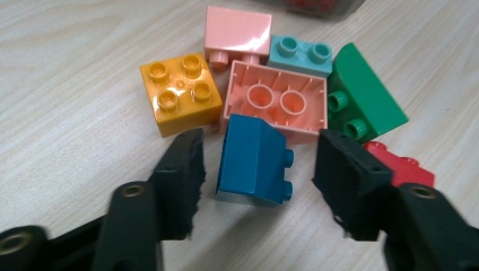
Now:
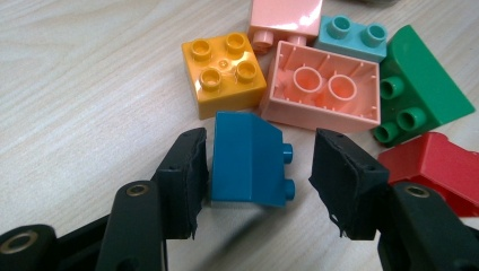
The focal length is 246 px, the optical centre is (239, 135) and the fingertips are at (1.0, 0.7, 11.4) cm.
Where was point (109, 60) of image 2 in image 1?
[70, 82]
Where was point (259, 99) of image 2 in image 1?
[217, 116]
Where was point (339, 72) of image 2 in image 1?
[291, 88]
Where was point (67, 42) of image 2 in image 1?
[26, 65]
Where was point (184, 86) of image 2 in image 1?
[146, 105]
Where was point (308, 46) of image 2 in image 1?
[261, 65]
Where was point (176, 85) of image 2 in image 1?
[138, 104]
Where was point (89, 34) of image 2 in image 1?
[49, 56]
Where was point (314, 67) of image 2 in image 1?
[268, 83]
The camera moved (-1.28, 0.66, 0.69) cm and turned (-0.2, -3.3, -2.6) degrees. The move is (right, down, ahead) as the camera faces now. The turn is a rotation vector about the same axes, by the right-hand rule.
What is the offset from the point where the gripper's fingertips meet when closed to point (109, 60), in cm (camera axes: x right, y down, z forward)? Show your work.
In image 1: (70, 82)
Lens distortion: small
With the camera's turn undone = (70, 82) rotated by (0.2, 3.3, 2.6) degrees = (92, 76)
Disparity in x = 92 - 109 = -17 px
Pixels from centre = 92 - 239 = -147 px
Depth = (focal length × move right - pixels from centre × move ahead) / disparity = (246 × (-1.28) - (-147) × 0.69) / (-17) = (-314.88 - (-101.43)) / (-17) = -213.45 / (-17) = 12.6 cm
Right of the camera = (x - centre x) × depth / focal length = (109 - 239) × 12.6 / 246 = -6.7 cm
Down from the camera = (y - centre y) × depth / focal length = (60 - 135) × 12.6 / 246 = -3.8 cm
From the fingertips = (right, down, depth) - fingertips = (-6.7, -3.8, 12.6) - (1.0, 0.7, 11.4) = (-7.7, -4.5, 1.2) cm
Would the fingertips close on that exact spot? no
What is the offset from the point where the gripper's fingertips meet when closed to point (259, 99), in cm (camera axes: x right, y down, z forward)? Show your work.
In image 1: (217, 116)
Lens distortion: small
With the camera's turn undone = (217, 116) rotated by (0.2, 3.3, 2.6) degrees = (232, 115)
Disparity in x = 232 - 259 = -27 px
Pixels from centre = 232 - 239 = -7 px
Depth = (focal length × move right - pixels from centre × move ahead) / disparity = (246 × (-1.28) - (-7) × 0.69) / (-27) = (-314.88 - (-4.83)) / (-27) = -310.05 / (-27) = 11.5 cm
Right of the camera = (x - centre x) × depth / focal length = (259 - 239) × 11.5 / 246 = 0.9 cm
Down from the camera = (y - centre y) × depth / focal length = (99 - 135) × 11.5 / 246 = -1.7 cm
From the fingertips = (right, down, depth) - fingertips = (0.9, -1.7, 11.5) - (1.0, 0.7, 11.4) = (-0.1, -2.4, 0.1) cm
Would the fingertips close on that exact spot? no
